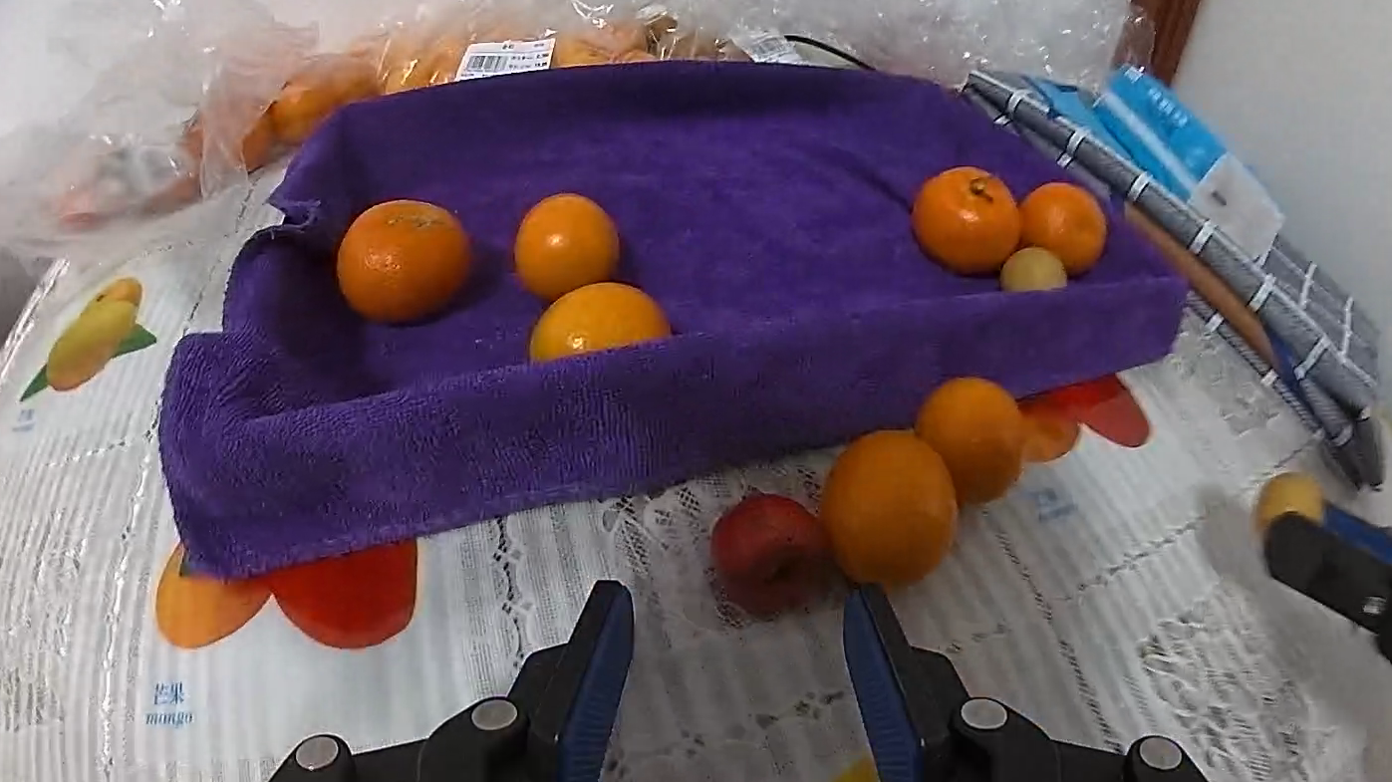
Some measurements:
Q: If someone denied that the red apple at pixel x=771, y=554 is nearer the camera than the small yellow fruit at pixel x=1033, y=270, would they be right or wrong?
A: Wrong.
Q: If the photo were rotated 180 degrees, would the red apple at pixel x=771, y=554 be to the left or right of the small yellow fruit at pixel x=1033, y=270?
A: Right.
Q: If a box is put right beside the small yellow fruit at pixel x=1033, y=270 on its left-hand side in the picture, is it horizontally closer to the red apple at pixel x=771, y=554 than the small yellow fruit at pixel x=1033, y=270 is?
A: Yes.
